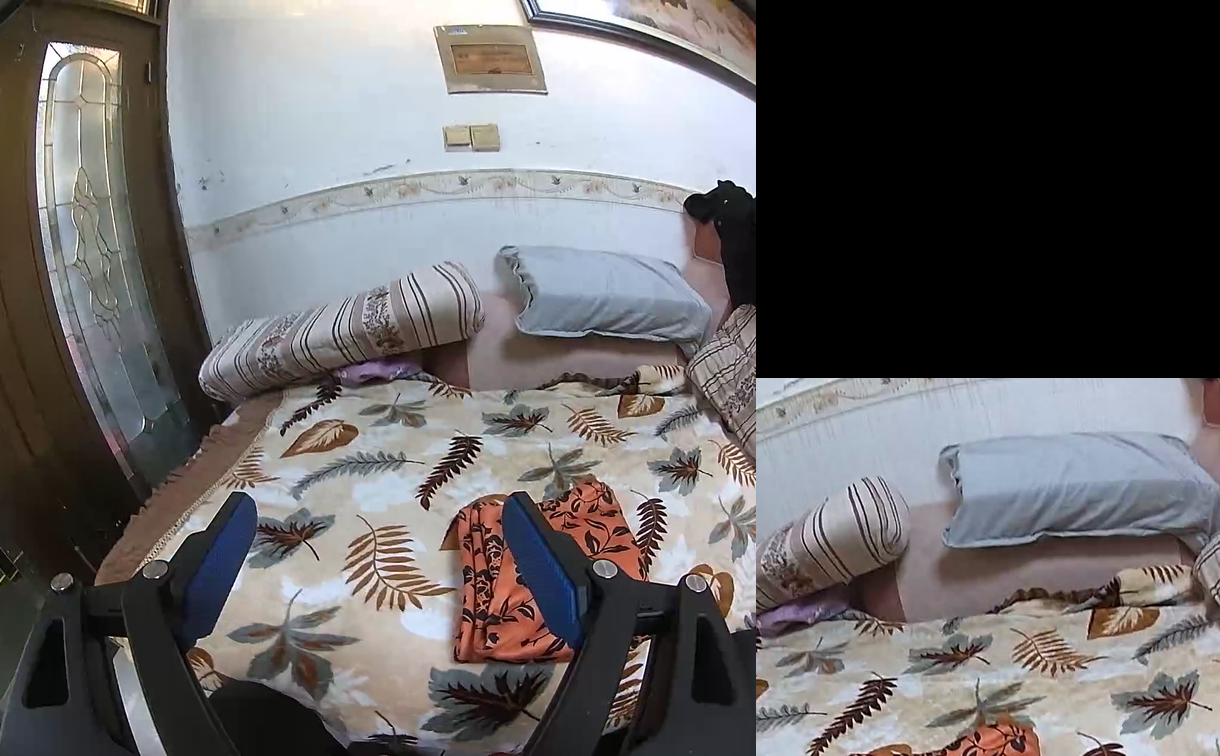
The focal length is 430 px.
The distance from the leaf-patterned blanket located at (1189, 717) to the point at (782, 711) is 641 mm.
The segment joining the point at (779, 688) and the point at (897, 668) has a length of 224 mm.
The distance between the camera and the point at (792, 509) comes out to 1132 mm.
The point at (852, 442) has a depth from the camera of 1085 mm.
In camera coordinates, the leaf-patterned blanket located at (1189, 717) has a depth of 528 mm.
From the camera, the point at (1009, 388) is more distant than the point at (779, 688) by 366 mm.
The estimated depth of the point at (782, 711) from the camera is 630 mm.
